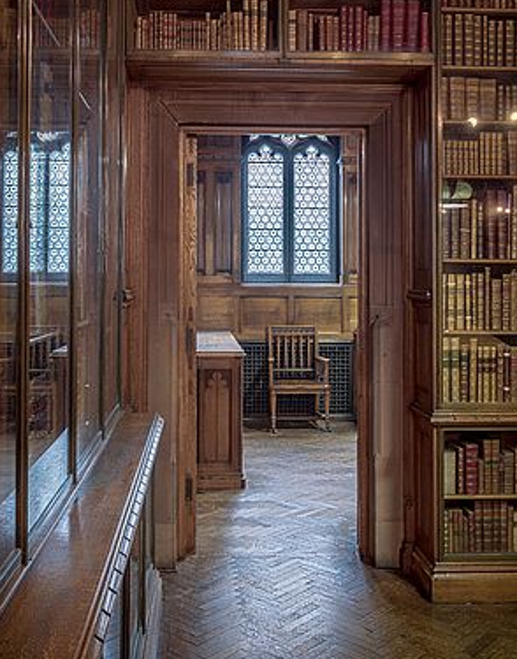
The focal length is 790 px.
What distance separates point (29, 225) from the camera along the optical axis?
1.60 meters

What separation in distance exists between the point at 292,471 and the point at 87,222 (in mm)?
4353

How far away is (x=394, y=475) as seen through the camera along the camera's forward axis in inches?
167

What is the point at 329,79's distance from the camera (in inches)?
152

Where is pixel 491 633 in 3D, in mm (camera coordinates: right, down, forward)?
(1007, 1306, 3492)

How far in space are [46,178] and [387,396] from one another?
2.82 m

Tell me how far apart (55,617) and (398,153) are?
10.6ft

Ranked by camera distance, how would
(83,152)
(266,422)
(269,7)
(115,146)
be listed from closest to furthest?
(83,152) < (115,146) < (269,7) < (266,422)

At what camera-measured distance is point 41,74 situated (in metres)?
1.73

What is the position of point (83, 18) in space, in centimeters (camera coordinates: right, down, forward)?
(-52, -93, 233)

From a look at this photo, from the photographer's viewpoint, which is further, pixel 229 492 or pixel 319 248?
pixel 319 248

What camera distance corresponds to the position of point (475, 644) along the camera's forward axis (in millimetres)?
3392

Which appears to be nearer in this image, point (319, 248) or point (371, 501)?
point (371, 501)

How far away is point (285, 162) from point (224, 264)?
1400mm

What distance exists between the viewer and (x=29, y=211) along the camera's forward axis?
1605mm

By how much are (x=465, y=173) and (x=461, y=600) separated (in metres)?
2.05

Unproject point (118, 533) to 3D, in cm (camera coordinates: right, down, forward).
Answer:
(-29, 43, 173)

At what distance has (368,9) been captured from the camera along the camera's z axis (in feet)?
12.6

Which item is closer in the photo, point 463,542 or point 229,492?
point 463,542

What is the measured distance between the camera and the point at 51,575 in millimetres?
1466

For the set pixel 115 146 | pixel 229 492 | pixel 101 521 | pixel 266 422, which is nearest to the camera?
pixel 101 521

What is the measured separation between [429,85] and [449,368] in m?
1.38

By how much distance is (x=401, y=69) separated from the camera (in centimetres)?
376
